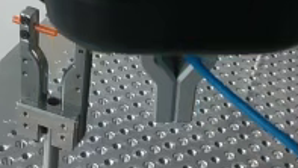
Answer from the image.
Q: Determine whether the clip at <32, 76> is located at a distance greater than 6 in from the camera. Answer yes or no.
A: yes
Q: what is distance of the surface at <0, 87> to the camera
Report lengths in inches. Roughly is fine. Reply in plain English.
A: It's 16 in away.
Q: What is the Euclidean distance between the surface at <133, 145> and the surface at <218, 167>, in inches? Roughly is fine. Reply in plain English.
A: roughly 3 in
